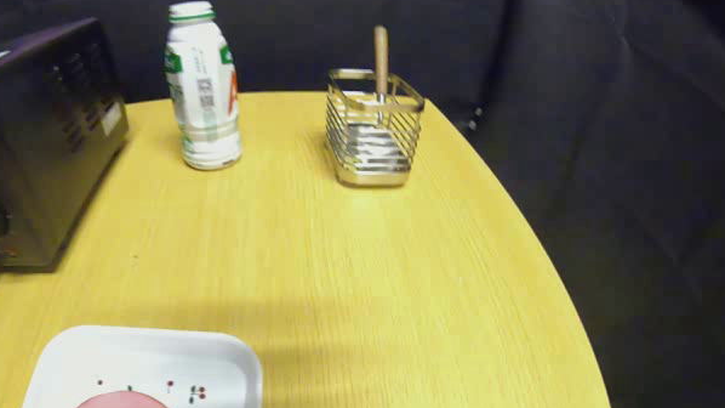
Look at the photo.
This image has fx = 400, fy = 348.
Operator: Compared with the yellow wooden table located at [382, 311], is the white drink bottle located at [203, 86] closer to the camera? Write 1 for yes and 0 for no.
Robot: 0
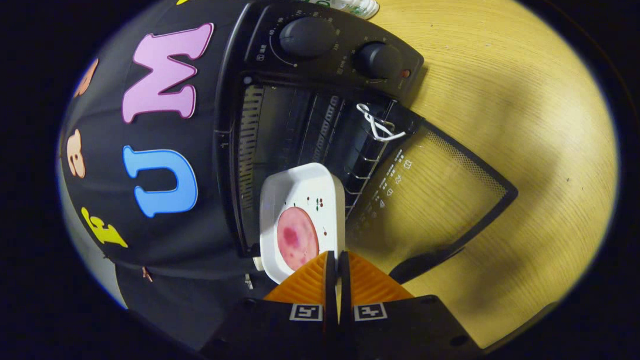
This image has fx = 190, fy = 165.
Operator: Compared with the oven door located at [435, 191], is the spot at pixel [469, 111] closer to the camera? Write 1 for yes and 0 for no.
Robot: 1
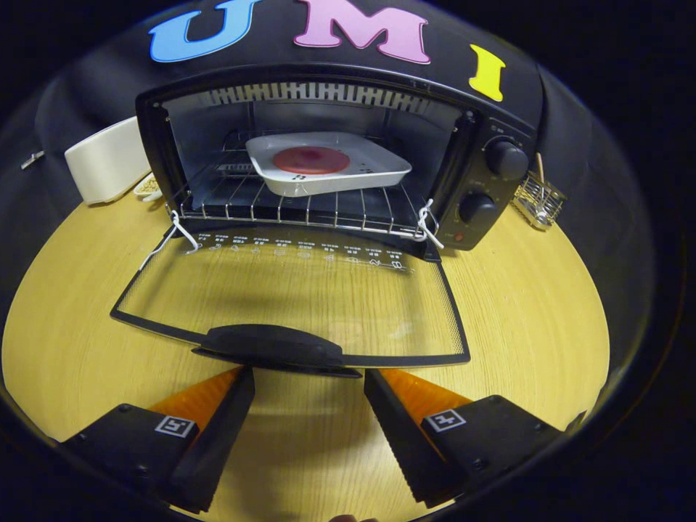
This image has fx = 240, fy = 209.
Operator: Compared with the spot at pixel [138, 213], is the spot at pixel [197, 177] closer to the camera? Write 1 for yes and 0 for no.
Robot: 1
